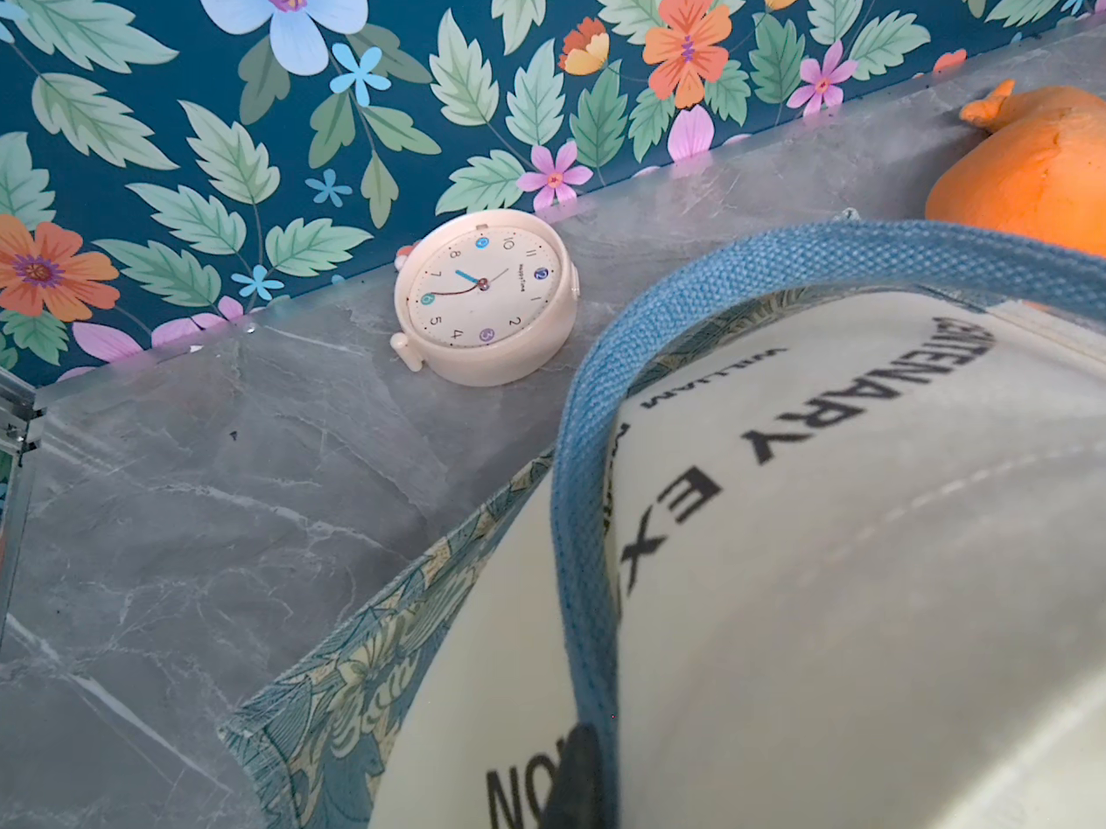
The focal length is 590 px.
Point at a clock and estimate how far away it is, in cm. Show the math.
Location: (487, 282)
Edge pixels: (395, 290), (576, 305)
Span in the image = sqrt((576 - 395)**2 + (305 - 290)**2) = 182 px
True span ~ 13.0 cm
Depth = focal length * true span / span in the image = 590 * 13.0 / 182 = 42.1 cm
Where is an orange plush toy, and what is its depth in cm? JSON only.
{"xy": [1065, 180], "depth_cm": 31.9}
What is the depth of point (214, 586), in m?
0.368
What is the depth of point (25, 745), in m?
0.338
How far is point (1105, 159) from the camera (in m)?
0.319
